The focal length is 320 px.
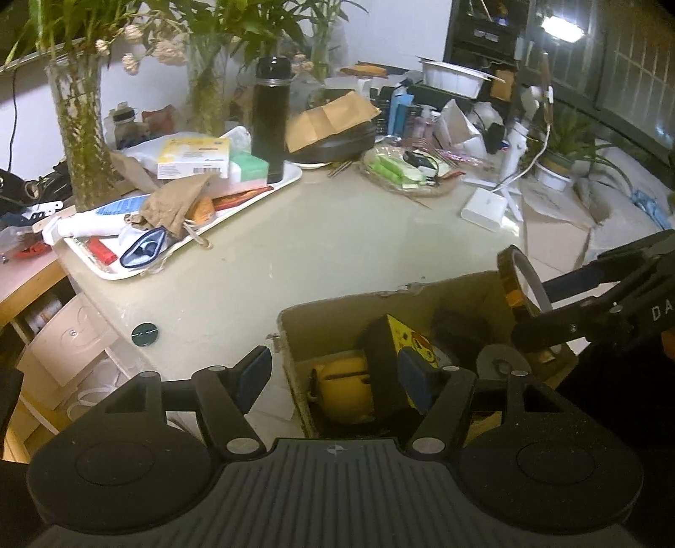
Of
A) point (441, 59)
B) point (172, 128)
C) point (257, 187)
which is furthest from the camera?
point (441, 59)

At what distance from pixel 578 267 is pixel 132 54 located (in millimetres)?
1697

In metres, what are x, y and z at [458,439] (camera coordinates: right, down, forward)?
(0.030, 0.038, 0.064)

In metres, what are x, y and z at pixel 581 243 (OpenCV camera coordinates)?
(1.148, -0.176, 1.110)

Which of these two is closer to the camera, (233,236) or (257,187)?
(233,236)

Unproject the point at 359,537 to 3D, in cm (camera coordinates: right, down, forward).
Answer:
(0.4, 4.0, 3.7)

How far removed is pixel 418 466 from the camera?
0.174ft

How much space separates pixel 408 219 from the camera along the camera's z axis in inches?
20.38

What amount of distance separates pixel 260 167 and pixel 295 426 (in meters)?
0.417

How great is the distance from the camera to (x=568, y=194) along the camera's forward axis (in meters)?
1.372

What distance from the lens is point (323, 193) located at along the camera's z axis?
0.558 m

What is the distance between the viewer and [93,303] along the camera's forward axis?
11.90 inches

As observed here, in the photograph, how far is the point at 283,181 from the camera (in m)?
0.572

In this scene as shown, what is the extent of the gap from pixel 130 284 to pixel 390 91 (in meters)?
0.826

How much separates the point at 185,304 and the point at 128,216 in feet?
0.539

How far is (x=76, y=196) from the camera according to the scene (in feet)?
1.183

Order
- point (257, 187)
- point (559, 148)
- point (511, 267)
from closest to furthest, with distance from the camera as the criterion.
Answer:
1. point (511, 267)
2. point (257, 187)
3. point (559, 148)

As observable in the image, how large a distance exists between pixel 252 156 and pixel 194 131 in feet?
0.472

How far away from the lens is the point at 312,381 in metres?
0.228

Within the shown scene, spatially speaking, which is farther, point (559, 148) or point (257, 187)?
point (559, 148)

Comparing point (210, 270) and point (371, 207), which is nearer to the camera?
point (210, 270)

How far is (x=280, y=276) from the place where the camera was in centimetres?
37.6

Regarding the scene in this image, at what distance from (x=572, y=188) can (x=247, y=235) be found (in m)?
1.982
